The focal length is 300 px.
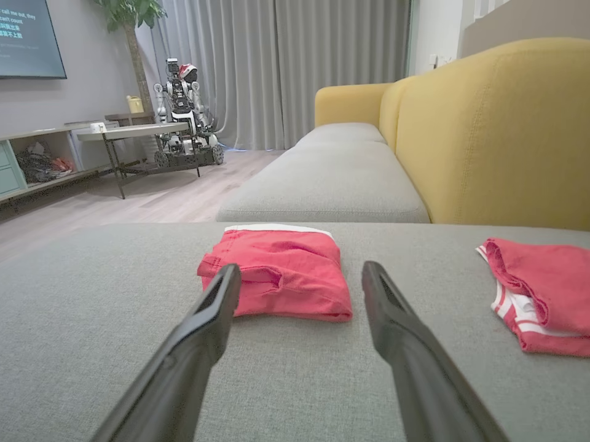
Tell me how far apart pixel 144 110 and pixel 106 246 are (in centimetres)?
328.8

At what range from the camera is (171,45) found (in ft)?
12.780

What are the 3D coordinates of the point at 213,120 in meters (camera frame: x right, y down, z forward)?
(-1.094, -1.364, 4.138)

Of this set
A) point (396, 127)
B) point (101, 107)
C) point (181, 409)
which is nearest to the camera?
point (181, 409)

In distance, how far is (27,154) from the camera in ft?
7.368

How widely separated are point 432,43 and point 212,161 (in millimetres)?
2242

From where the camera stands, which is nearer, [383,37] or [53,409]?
[53,409]

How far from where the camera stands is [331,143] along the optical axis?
1540 mm

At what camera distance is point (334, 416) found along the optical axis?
0.232m

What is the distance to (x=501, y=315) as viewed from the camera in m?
0.297

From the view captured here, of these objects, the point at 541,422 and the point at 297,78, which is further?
the point at 297,78

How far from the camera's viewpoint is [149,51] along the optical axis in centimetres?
373.1

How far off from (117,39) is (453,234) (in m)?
3.995

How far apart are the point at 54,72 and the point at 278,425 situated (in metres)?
3.289

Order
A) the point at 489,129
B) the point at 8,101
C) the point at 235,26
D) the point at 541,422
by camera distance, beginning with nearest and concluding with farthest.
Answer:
the point at 541,422, the point at 489,129, the point at 8,101, the point at 235,26

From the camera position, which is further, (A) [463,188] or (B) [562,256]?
(A) [463,188]

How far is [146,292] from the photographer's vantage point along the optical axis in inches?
15.10

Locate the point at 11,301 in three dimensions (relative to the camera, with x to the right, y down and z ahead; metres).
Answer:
(-0.375, 0.107, 0.393)

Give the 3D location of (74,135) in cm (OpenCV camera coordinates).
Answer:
(-173.0, -66.9, 237.5)

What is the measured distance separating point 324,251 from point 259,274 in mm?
90

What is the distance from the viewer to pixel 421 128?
986mm

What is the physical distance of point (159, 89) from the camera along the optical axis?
118.13 inches

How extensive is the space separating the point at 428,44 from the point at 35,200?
3.357 m
